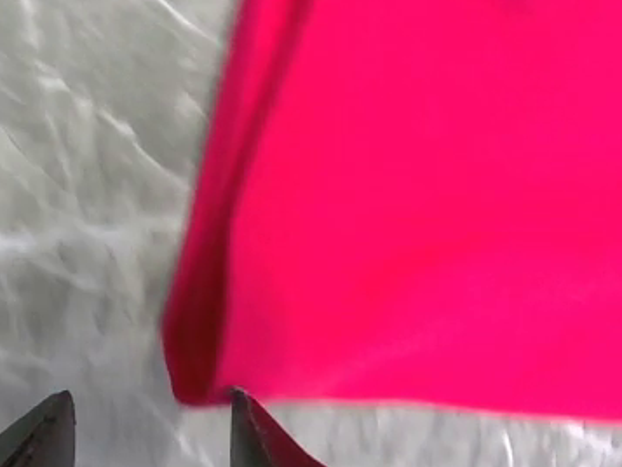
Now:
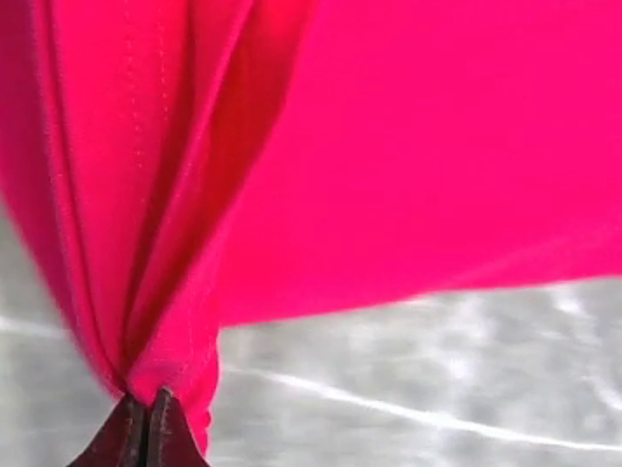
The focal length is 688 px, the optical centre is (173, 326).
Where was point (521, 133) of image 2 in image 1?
out of view
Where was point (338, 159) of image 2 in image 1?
out of view
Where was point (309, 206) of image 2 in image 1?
out of view
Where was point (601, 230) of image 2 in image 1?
out of view
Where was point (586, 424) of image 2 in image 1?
out of view
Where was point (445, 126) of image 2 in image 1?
out of view
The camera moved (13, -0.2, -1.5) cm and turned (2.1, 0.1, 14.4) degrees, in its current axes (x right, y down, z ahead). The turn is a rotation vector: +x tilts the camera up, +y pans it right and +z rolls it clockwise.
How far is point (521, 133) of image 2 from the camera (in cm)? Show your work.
Same point in image 1: out of view, so can't triangulate
Depth ≈ 22.3 cm
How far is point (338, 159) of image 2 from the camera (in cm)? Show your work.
Same point in image 1: out of view, so can't triangulate
Depth ≈ 21.1 cm
